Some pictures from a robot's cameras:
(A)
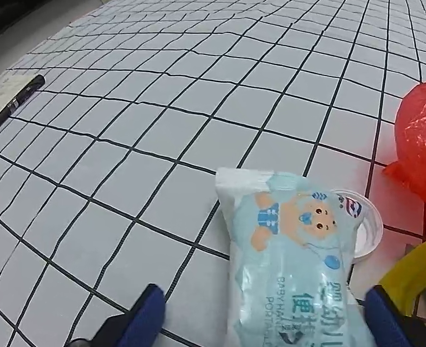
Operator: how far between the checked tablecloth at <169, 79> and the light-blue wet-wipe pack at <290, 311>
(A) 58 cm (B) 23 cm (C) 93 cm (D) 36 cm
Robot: (B) 23 cm
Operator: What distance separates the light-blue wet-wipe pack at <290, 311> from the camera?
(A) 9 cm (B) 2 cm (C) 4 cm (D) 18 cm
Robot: (A) 9 cm
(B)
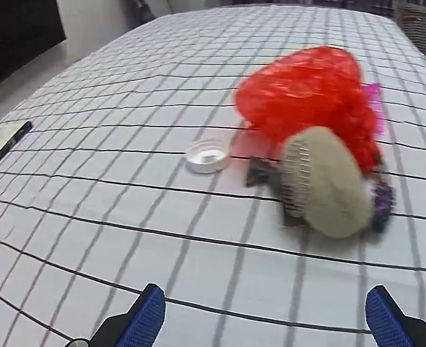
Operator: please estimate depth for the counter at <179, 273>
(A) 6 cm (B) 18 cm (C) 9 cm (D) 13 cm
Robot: (B) 18 cm
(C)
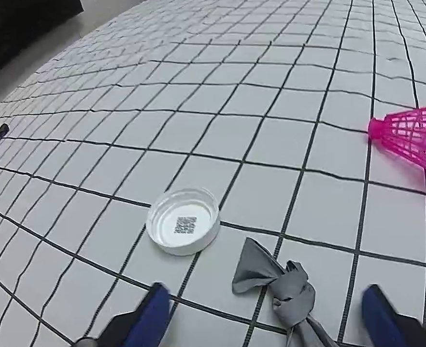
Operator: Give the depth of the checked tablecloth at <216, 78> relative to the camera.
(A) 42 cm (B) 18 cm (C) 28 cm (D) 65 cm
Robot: (C) 28 cm
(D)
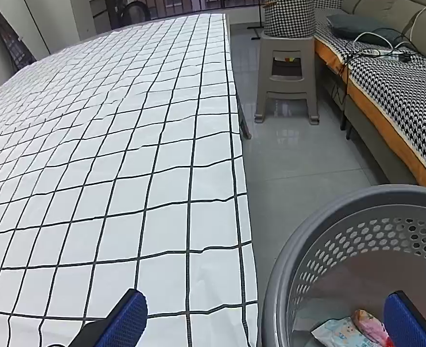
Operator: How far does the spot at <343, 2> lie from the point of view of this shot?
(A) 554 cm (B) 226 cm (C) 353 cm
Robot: (B) 226 cm
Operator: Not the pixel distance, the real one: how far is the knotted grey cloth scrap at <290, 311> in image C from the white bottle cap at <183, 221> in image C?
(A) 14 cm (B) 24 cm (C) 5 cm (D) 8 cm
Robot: (D) 8 cm
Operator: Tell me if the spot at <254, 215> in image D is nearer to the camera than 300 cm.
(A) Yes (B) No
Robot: (A) Yes
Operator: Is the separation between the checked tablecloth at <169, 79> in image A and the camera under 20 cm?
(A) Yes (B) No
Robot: (B) No
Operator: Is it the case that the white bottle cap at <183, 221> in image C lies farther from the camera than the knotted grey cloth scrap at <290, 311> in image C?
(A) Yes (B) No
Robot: (A) Yes
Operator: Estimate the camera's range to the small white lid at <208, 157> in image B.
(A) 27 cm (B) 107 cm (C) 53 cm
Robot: (A) 27 cm
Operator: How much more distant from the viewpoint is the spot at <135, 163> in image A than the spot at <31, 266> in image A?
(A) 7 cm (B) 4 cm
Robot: (B) 4 cm
